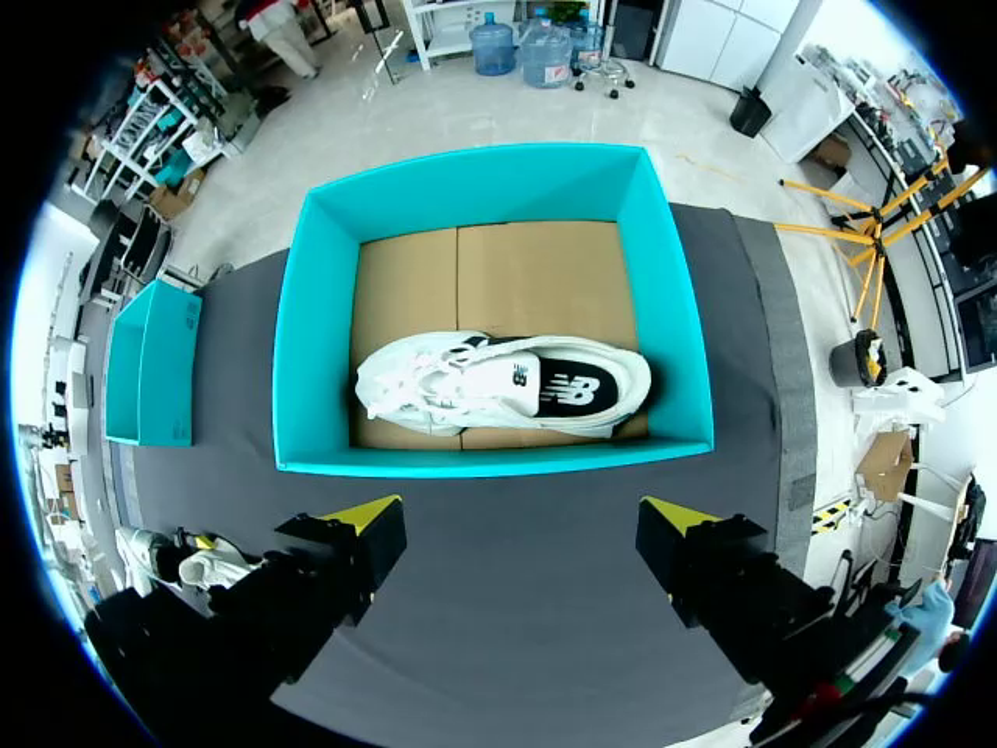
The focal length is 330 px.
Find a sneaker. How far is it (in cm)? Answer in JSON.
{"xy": [430, 382], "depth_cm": 28.4}
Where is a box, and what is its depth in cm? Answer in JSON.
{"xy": [597, 183], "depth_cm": 31.0}
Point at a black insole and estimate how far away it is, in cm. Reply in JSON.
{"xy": [577, 388], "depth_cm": 31.3}
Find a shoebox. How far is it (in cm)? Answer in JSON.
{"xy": [496, 240], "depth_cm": 38.5}
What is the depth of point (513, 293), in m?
0.38
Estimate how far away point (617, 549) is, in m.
0.34
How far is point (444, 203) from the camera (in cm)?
33.4
